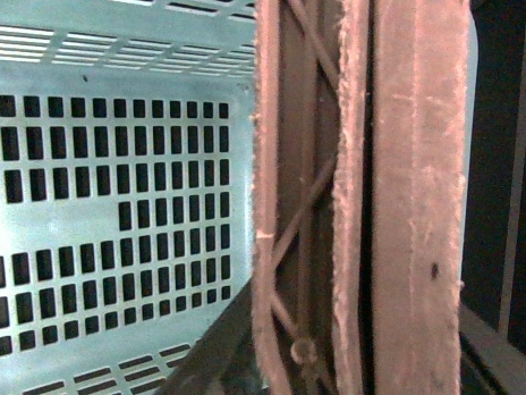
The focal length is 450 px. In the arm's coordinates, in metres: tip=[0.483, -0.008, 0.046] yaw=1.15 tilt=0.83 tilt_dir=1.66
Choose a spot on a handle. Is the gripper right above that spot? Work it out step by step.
Handle: pixel (416, 203)
Where the gripper would land: (29, 177)
Offset right in the picture: about -0.011 m (as if seen from straight overhead; perspective puts the point's pixel right of the landing spot)
Offset up in the picture: about 0.024 m (as if seen from straight overhead; perspective puts the point's pixel below the landing spot)
Picture right, in the arm's axes = (cos(yaw), sin(yaw)) = (cos(1.15), sin(1.15)) = (0.408, 0.913)
Picture up, in the arm's axes = (-sin(yaw), cos(yaw)) = (-0.913, 0.408)
Move = offset right * picture right + offset up * picture up = -0.011 * (0.408, 0.913) + 0.024 * (-0.913, 0.408) = (-0.026, 0.000) m
Target = tip + move = (0.483, -0.008) + (-0.026, 0.000) = (0.457, -0.008) m
Distance to move = sqrt((-0.026)^2 + 0.000^2) = 0.026 m
Lined up (within 0.02 m)? 0.026 >= 0.02, so no
